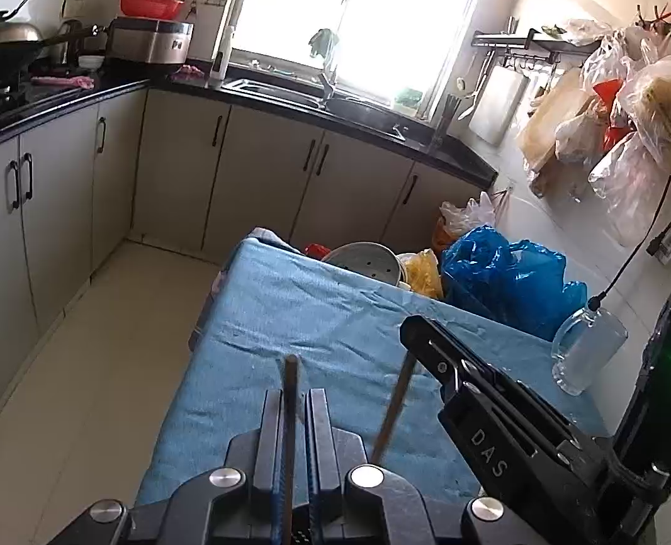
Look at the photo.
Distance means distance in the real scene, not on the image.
[request] What's the spatial distance between the spot at pixel (442, 166) and the spot at pixel (123, 357)? Round it.
[reply] About 1.4 meters.
[request] what is distance of the spot at pixel (124, 273) to the camera
Round it.
[reply] About 1.4 meters.
[request] which one closer to camera, the spot at pixel (149, 470) or the spot at pixel (180, 76)?
[reply] The spot at pixel (149, 470).
[request] Please verify whether the lens is less than 0.8 meters from the spot at pixel (123, 357).
[reply] No.
[request] Can you tell how far the spot at pixel (250, 184) is from the camera? Round it.
[reply] About 1.5 meters.
[request] If I'm looking through this camera, how far away is the spot at pixel (328, 121)? Round it.
[reply] About 1.4 meters.
[request] Estimate the true distance between the spot at pixel (180, 76) and the spot at pixel (250, 184). Round it.
[reply] About 0.6 meters.
